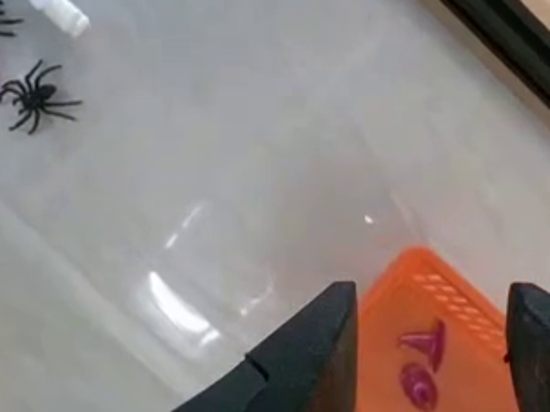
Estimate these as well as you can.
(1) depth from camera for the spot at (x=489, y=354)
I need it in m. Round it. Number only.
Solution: 0.27
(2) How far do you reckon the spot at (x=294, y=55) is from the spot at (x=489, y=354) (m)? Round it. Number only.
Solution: 0.17
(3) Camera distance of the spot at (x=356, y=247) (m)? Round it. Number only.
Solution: 0.28
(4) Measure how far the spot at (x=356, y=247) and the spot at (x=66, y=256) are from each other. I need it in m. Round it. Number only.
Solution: 0.13
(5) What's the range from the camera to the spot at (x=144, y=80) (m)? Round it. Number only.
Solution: 0.28
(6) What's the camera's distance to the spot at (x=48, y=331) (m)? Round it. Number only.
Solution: 0.29
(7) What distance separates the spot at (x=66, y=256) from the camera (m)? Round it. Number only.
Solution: 0.29
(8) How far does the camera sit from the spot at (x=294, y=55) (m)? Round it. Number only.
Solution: 0.28
